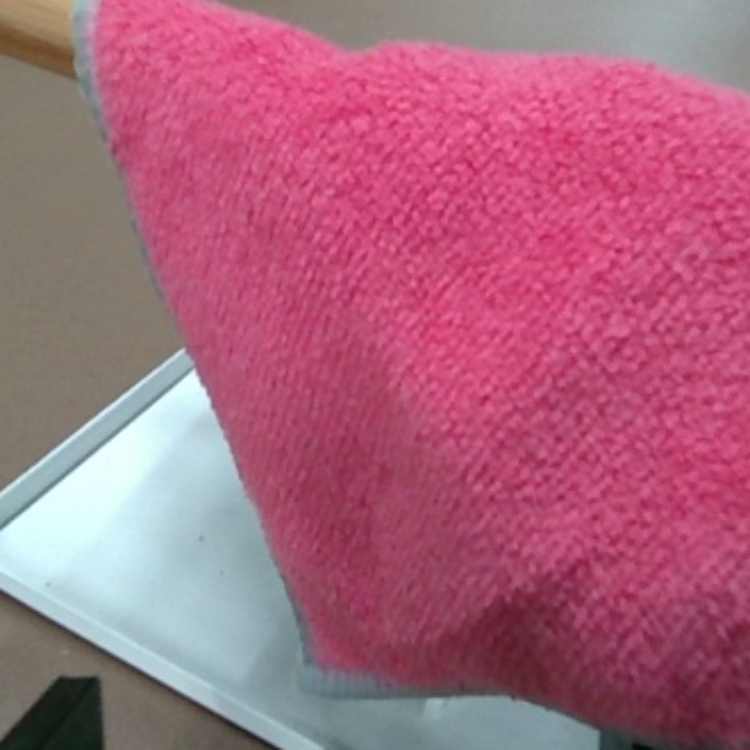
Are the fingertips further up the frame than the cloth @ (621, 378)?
No.
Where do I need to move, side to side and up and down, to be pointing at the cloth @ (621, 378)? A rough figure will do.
Right: 0.04 m and up: 0.07 m.
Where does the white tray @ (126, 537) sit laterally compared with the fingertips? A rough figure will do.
Left: 0.06 m.
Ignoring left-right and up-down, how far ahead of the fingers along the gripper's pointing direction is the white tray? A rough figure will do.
Around 0.07 m.
